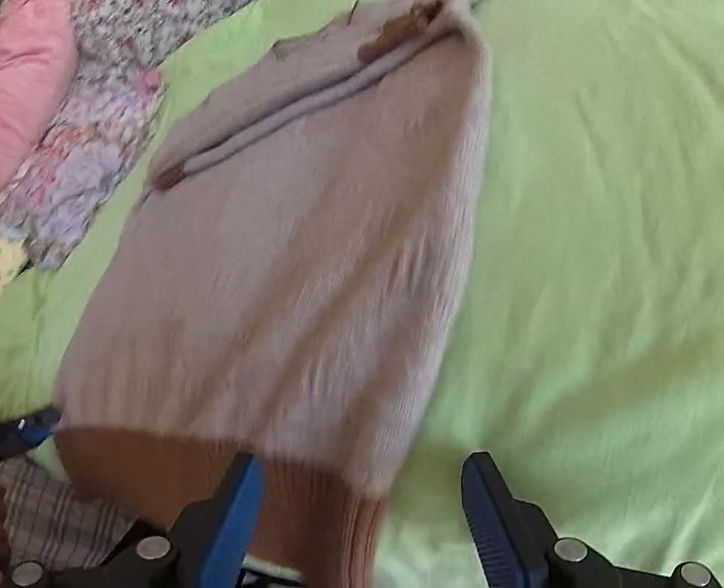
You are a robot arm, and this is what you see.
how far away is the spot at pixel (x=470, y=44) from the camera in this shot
~240 mm.
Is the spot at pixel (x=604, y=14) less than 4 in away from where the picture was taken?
No.
